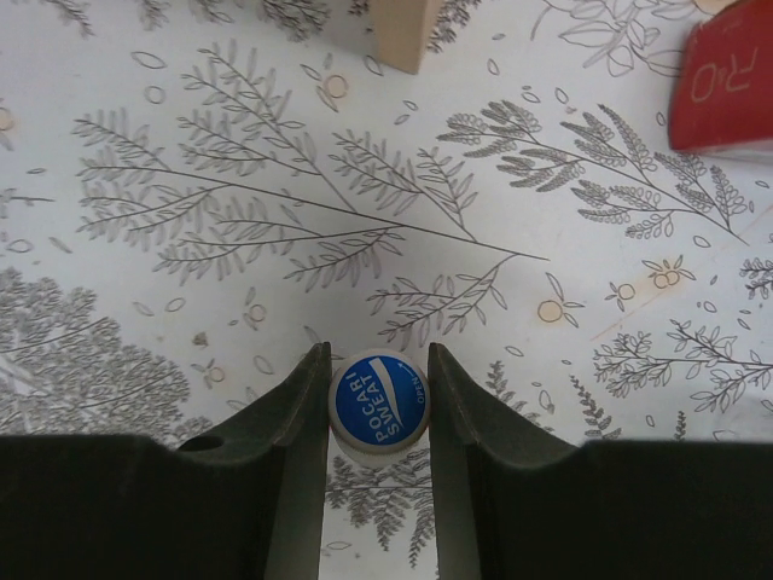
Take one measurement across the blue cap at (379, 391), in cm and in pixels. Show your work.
Actual span: about 2.5 cm
Endpoints: (379, 351), (379, 453)
Span in pixels = 453 - 351 = 102 px
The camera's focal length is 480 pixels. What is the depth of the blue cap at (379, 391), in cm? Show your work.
Distance from the camera = focal length * actual span / span in pixels = 480 * 2.5 / 102 = 11.8 cm
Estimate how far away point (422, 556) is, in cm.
18.5
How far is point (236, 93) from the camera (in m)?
0.160
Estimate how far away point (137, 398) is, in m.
0.178
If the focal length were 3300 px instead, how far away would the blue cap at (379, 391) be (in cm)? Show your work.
Distance from the camera = focal length * actual span / span in pixels = 3300 * 2.5 / 102 = 80.9 cm
